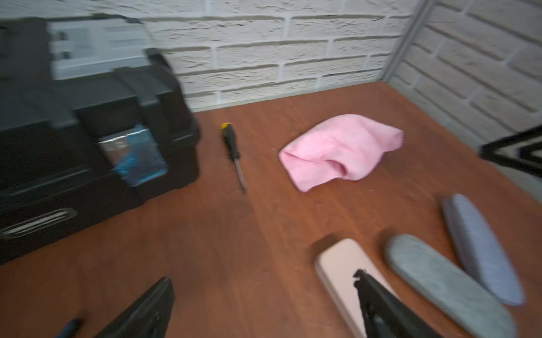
Which way is the pink case at x=337, y=271 from the fingertips, left or right, and how far, in meters?
Answer: right by 0.093 metres
How far in front of the end effector tip, along its axis, is the pink case at x=337, y=271, in meters?
Answer: around 0.108 metres
